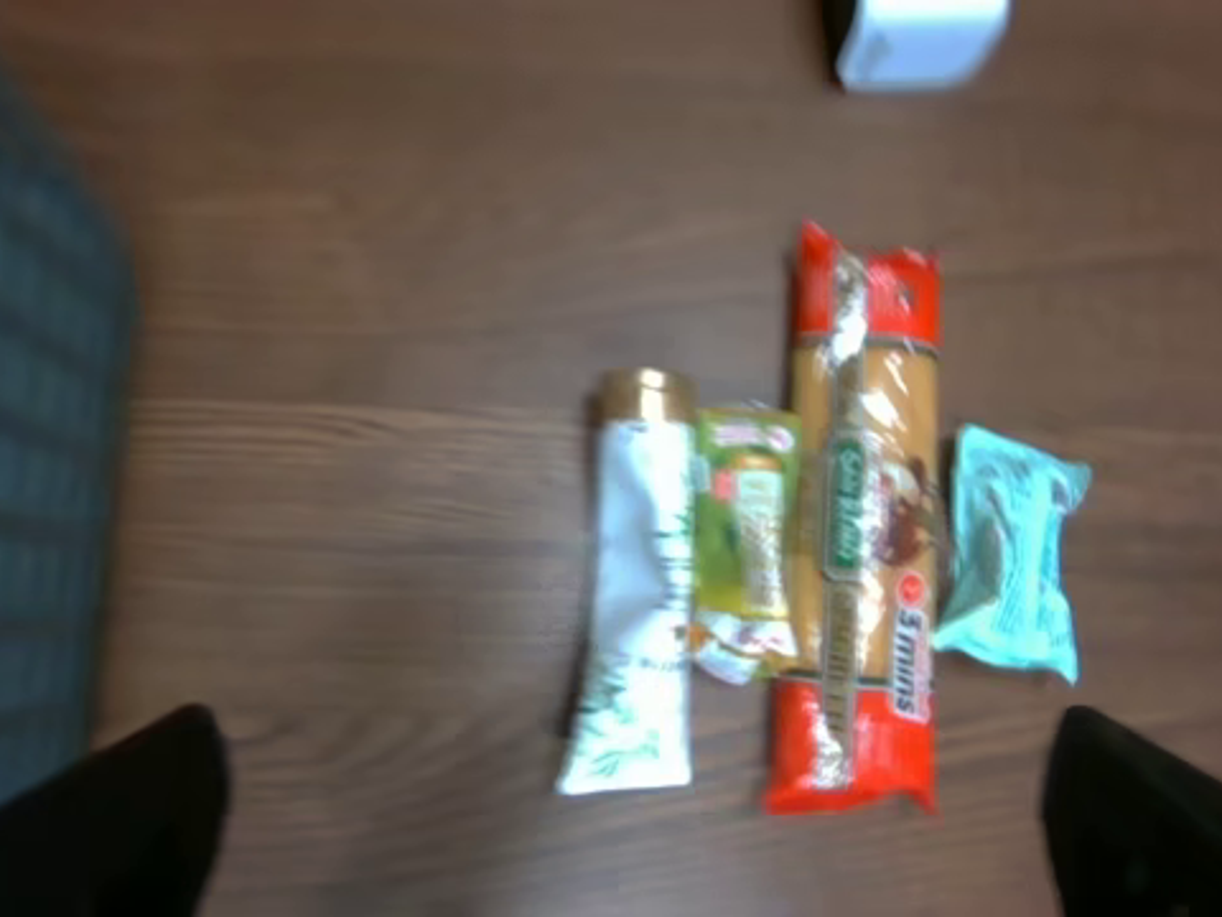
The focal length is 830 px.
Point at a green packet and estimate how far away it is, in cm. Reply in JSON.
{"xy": [747, 475], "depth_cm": 41.7}
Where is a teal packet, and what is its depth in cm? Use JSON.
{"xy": [1017, 487], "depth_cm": 45.0}
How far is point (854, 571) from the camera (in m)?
0.425
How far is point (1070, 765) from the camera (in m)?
0.085
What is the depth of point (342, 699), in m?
0.422
